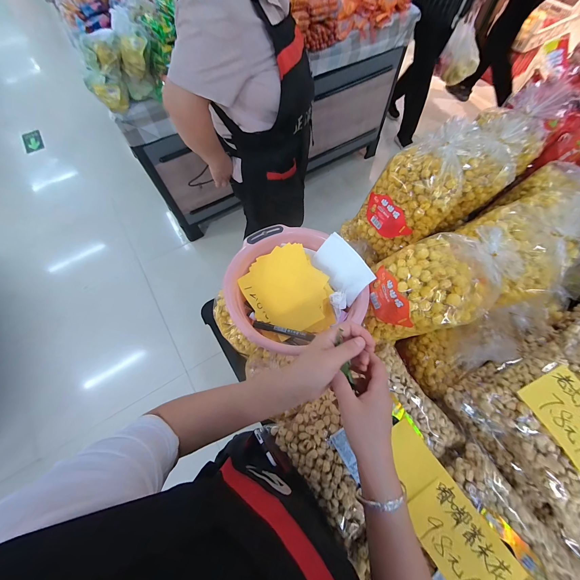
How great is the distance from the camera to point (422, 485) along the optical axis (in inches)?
17.14

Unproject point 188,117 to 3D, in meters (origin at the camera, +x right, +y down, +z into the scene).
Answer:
(-0.252, -0.430, 0.634)

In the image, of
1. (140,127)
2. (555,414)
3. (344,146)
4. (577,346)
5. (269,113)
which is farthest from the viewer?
(344,146)

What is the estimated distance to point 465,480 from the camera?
442 millimetres

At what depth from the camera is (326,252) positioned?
1.856ft

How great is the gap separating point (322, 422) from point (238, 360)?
10.26 inches

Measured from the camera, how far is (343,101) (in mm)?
1476

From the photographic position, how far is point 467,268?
1.423 feet

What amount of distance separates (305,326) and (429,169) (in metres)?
0.40

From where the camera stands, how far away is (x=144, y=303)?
7.341 feet

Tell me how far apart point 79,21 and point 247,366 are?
5.427 ft

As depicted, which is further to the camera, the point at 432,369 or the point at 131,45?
the point at 131,45

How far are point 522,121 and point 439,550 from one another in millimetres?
807

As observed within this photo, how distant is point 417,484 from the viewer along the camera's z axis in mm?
438

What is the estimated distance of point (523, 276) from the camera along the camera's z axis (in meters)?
0.46

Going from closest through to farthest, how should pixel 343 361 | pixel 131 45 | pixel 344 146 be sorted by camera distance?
pixel 343 361 < pixel 131 45 < pixel 344 146

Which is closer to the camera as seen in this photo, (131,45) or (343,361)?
(343,361)

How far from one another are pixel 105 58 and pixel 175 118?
1.899 ft

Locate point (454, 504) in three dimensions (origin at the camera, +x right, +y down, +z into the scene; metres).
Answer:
(0.269, 0.351, 0.417)

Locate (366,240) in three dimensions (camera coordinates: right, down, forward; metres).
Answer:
(0.192, -0.124, 0.639)

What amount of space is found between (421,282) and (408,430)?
10.76 inches

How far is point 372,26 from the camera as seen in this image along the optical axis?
1.22 metres
